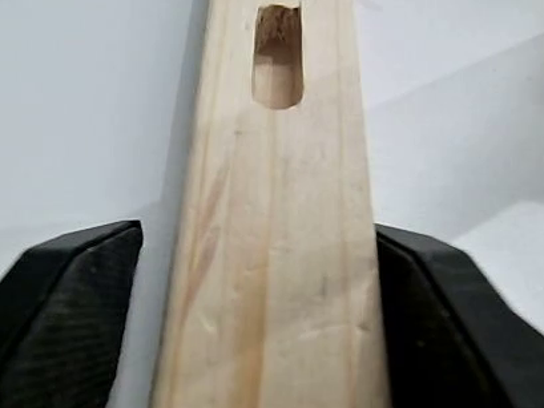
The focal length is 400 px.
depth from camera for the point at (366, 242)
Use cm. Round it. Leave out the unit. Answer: 8
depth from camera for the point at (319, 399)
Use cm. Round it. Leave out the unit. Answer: 7
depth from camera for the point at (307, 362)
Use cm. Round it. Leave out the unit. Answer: 7
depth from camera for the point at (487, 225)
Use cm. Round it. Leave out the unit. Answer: 11
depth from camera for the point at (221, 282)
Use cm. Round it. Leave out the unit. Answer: 7
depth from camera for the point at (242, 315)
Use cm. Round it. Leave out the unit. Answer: 7
